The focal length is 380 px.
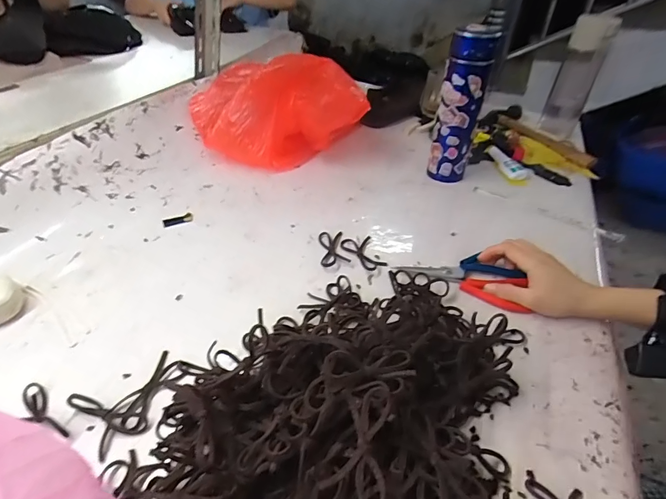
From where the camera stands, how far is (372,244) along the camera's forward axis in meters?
0.506

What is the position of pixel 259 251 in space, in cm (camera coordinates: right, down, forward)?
(-9.7, 0.2, 50.2)

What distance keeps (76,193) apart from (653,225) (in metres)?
1.835

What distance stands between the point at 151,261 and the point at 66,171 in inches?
7.93

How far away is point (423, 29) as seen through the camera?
2.155 metres

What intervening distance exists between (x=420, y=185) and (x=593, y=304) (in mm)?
313

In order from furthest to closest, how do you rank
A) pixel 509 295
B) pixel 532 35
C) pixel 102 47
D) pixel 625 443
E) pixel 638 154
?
pixel 532 35
pixel 638 154
pixel 102 47
pixel 509 295
pixel 625 443

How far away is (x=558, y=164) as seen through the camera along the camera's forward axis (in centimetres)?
67.7

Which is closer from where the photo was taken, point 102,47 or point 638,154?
point 102,47

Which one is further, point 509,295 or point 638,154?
point 638,154

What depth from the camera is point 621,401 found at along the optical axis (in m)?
0.353

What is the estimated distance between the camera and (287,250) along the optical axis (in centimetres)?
50.8

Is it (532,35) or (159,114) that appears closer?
(159,114)

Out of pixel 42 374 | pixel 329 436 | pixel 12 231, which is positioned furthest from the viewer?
pixel 12 231

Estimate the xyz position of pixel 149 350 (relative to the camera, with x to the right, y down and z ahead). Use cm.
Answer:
(-18.5, 10.1, 38.3)

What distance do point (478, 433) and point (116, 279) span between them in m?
0.425

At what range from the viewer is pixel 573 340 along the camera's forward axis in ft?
1.324

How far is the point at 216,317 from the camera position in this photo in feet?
1.351

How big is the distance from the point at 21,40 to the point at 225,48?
458 millimetres

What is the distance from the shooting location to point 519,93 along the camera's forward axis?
1.666m

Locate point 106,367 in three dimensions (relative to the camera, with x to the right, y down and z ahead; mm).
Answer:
(-219, 114, 367)

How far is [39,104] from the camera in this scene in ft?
2.143

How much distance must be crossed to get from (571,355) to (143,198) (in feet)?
1.970
